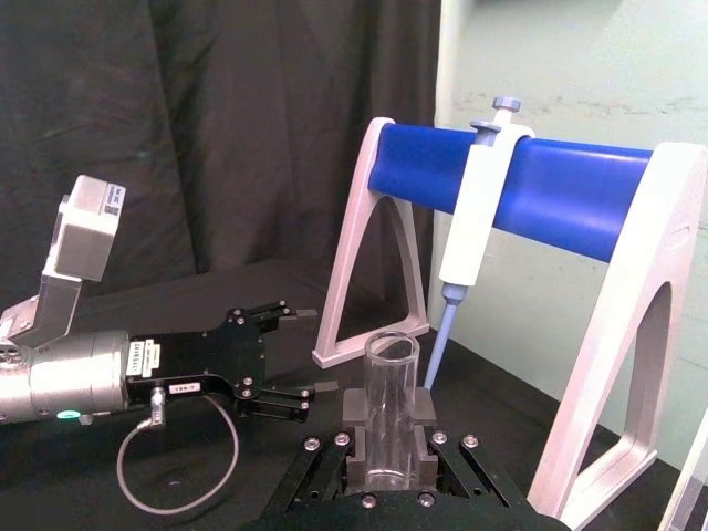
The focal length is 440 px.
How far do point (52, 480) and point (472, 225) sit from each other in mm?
394

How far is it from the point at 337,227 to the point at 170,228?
310mm

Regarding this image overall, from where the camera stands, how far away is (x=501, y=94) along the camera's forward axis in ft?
2.459

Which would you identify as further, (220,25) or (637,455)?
(220,25)

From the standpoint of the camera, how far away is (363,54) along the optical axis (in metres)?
0.762

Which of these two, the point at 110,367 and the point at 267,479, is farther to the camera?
the point at 267,479

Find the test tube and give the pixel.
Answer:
[389,382]

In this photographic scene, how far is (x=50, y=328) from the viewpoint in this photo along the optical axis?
253 mm

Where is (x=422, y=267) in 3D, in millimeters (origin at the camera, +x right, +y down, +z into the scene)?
(145, 2, 922)

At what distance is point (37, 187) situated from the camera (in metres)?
0.571

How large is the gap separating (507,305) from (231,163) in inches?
22.30

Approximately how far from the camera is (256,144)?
2.363 ft

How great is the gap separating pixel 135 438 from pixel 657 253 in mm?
432

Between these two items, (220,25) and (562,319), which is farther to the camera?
(562,319)

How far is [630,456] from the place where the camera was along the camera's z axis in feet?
1.207

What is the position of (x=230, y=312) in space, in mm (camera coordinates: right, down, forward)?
(-101, 38, 359)

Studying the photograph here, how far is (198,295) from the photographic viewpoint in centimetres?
66.8

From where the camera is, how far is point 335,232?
2.817 ft
